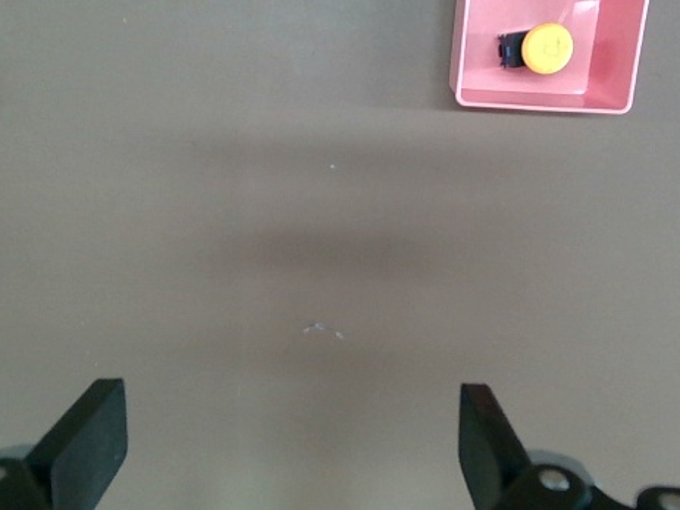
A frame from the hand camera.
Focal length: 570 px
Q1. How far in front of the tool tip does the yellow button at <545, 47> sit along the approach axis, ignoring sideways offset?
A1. 29.0 cm

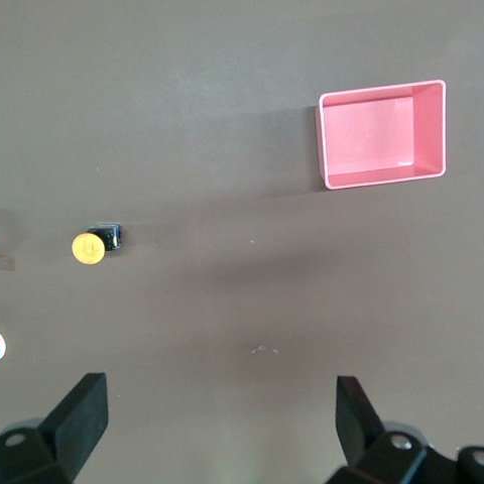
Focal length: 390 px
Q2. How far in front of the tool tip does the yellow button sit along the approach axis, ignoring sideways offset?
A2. 31.0 cm

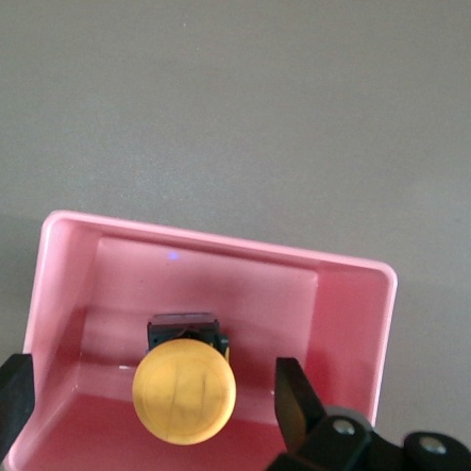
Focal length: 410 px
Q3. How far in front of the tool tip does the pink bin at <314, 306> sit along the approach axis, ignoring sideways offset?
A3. 6.9 cm

